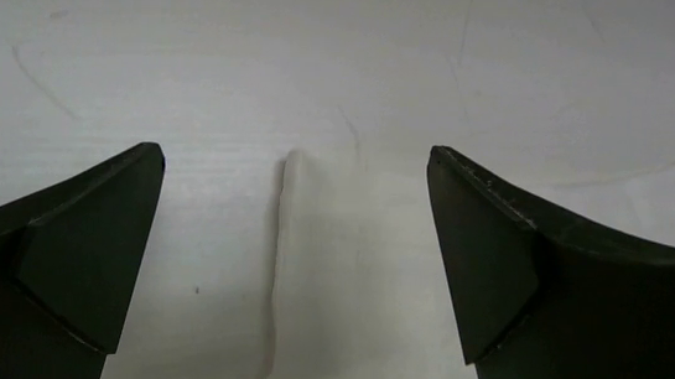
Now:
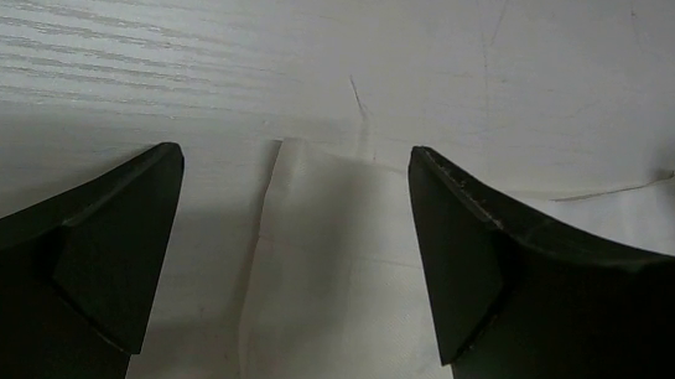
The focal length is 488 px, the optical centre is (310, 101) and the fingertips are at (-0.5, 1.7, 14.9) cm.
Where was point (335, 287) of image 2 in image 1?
[349, 274]
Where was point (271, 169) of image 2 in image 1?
[281, 182]
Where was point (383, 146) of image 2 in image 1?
[377, 157]
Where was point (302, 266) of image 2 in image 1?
[318, 259]
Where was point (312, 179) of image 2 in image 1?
[320, 186]
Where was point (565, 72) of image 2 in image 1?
[536, 81]
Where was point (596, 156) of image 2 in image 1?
[588, 148]
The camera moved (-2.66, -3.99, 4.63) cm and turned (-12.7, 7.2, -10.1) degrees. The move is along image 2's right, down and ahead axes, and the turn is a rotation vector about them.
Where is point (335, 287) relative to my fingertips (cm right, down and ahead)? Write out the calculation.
In image 1: (349, 274)
Lens distortion: small
With the camera's turn undone = (349, 274) rotated by (12.7, -7.2, 10.1) degrees = (267, 159)
Parallax in y = 159 - 287 = -128 px
Pixels from centre = 159 - 101 = 58 px
Depth = (focal length × move down - pixels from centre × move ahead) / parallax = (488 × (-3.99) - 58 × 4.63) / (-128) = (-1947.12 - 268.54) / (-128) = -2215.66 / (-128) = 17.3 cm
Right of the camera = (x - centre x) × depth / focal length = (335 - 310) × 17.3 / 488 = 0.9 cm
Down from the camera = (y - centre y) × depth / focal length = (287 - 101) × 17.3 / 488 = 6.6 cm
Offset = (right, down, depth) - fingertips = (0.9, 6.6, 17.3) - (-0.5, 1.7, 14.9) = (1.4, 4.9, 2.4) cm
Between the fingers? no
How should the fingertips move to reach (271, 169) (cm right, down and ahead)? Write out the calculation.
In image 1: (281, 182)
Lens distortion: small
With the camera's turn undone = (281, 182) rotated by (12.7, -7.2, 10.1) degrees = (215, 62)
Parallax in y = 62 - 169 = -107 px
Pixels from centre = 62 - 101 = -39 px
Depth = (focal length × move down - pixels from centre × move ahead) / parallax = (488 × (-3.99) - (-39) × 4.63) / (-107) = (-1947.12 - (-180.57)) / (-107) = -1766.55 / (-107) = 16.5 cm
Right of the camera = (x - centre x) × depth / focal length = (271 - 310) × 16.5 / 488 = -1.3 cm
Down from the camera = (y - centre y) × depth / focal length = (169 - 101) × 16.5 / 488 = 2.3 cm
Offset = (right, down, depth) - fingertips = (-1.3, 2.3, 16.5) - (-0.5, 1.7, 14.9) = (-0.8, 0.6, 1.6) cm
Between the fingers? maybe
